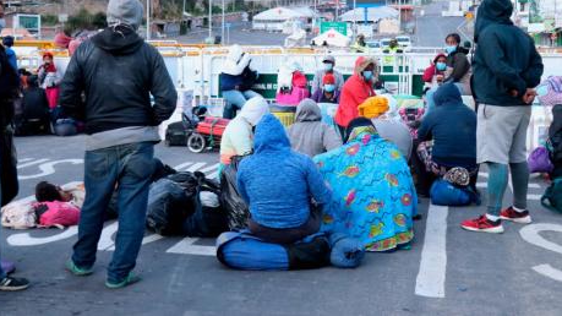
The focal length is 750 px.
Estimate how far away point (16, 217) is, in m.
7.074
